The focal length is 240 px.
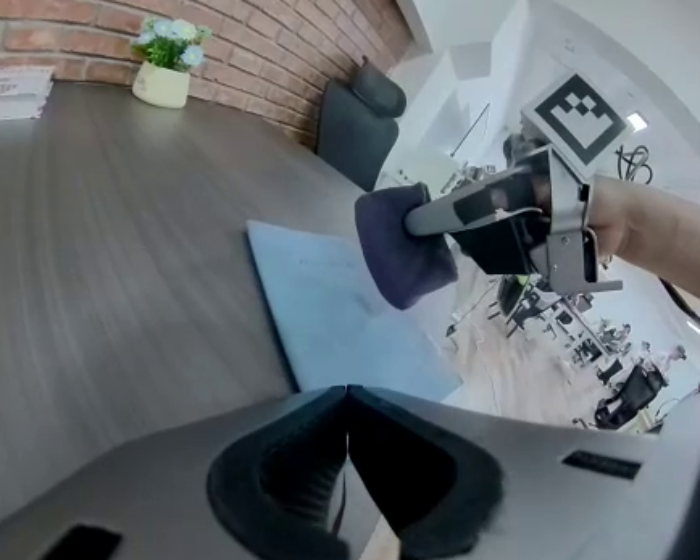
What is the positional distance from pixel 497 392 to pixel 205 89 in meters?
2.521

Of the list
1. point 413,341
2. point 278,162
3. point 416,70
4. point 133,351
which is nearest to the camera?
point 133,351

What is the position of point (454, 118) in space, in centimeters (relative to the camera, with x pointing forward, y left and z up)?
(174.8, -89.6, 136.2)

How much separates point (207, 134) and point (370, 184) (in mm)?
903

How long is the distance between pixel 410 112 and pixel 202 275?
1.321 metres

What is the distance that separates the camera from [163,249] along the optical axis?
6.13 inches

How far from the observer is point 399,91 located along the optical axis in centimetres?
92.4

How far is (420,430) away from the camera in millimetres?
69

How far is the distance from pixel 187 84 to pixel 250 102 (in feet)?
1.011

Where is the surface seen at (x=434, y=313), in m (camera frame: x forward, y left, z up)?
(0.308, -0.110, -0.044)

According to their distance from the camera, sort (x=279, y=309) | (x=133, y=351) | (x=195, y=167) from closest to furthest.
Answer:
(x=133, y=351) < (x=279, y=309) < (x=195, y=167)

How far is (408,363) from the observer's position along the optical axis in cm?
20.2

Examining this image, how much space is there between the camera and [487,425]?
0.067 metres

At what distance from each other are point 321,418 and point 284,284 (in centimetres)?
12.6

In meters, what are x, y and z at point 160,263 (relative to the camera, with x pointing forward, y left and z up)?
(0.146, 0.135, 0.011)

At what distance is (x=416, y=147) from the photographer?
1.383 m

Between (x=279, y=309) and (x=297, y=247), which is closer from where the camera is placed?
(x=279, y=309)

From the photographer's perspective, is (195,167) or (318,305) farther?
(195,167)

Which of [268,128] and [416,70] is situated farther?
[416,70]

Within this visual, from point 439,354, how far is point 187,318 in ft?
0.726

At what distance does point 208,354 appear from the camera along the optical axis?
0.127m

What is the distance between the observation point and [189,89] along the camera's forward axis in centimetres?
46.3

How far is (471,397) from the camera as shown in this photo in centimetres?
155.2
